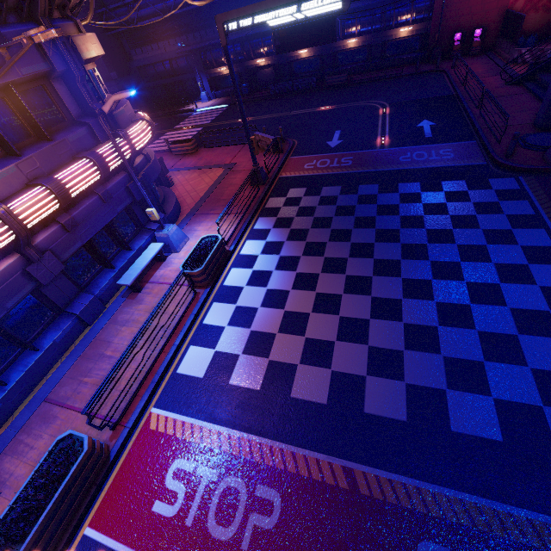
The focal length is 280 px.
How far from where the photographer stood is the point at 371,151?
16375 millimetres

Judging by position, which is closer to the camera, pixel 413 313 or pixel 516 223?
pixel 413 313

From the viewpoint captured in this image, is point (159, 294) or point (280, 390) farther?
point (159, 294)

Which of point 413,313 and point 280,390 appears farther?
point 413,313

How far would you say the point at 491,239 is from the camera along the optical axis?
9648 mm

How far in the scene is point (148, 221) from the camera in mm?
13375

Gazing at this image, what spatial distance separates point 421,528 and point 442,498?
68cm

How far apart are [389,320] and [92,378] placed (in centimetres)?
936

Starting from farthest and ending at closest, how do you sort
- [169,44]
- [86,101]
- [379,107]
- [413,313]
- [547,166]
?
[169,44]
[379,107]
[547,166]
[86,101]
[413,313]

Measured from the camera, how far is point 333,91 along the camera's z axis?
1085 inches

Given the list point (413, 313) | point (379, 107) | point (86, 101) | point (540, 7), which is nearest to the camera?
point (413, 313)

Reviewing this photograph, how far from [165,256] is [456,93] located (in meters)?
23.4

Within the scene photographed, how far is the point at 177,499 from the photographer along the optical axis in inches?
241

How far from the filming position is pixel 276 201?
572 inches

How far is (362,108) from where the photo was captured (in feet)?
72.7

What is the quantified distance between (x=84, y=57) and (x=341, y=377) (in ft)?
44.7

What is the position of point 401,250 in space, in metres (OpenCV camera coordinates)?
(4.64, -0.90, 10.14)

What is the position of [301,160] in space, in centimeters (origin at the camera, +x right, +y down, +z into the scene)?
(167, -730, 1750)

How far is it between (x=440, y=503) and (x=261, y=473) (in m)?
3.58

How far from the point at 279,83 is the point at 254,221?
25.0 meters

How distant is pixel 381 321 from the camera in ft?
27.0

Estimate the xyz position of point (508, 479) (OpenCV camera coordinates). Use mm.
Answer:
(4471, 3925, 5289)

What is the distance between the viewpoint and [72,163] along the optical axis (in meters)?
9.23
